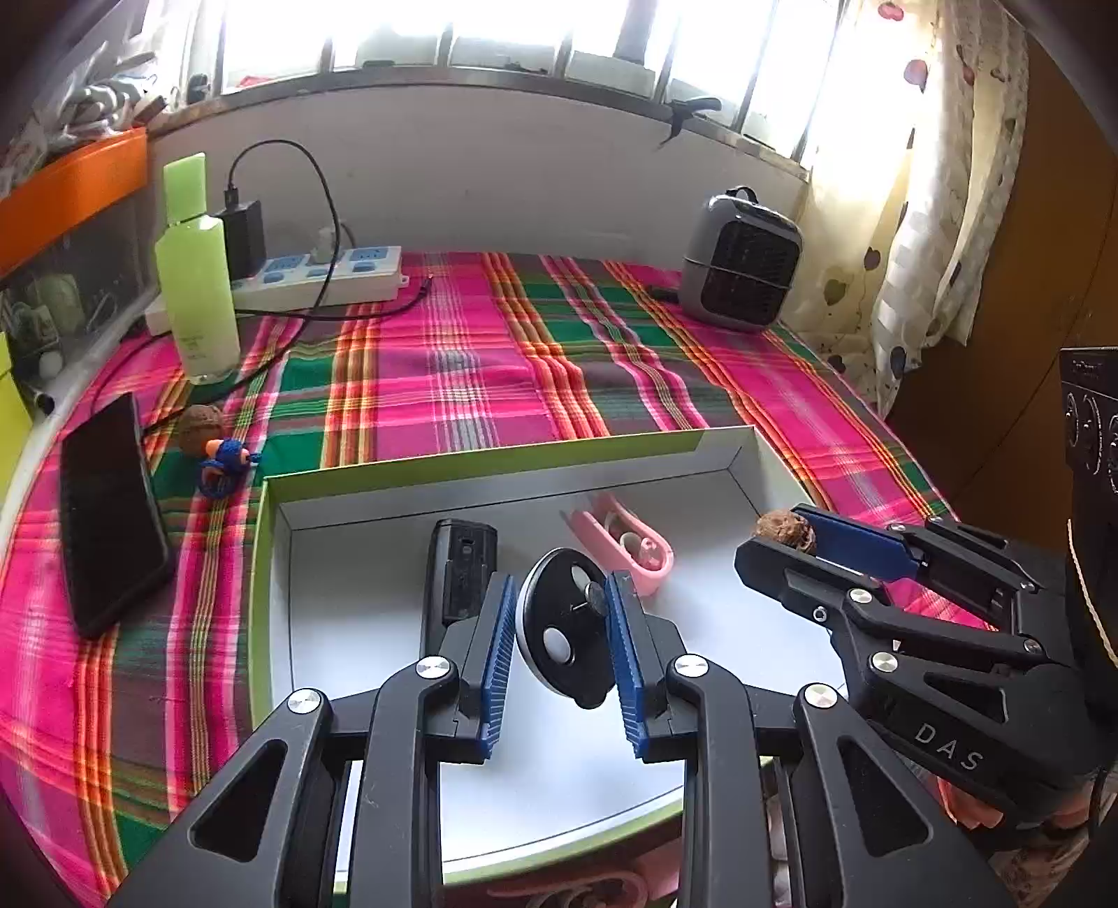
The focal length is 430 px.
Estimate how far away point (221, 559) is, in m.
0.146
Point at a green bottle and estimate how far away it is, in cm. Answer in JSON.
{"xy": [203, 351], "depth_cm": 19.9}
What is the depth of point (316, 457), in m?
0.194
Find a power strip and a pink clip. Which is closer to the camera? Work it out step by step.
Power strip: pixel (367, 275), depth ≈ 29.5 cm
Pink clip: pixel (622, 543), depth ≈ 17.7 cm
Comparison: 17.7 < 29.5
Closer: pink clip
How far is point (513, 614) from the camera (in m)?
0.110
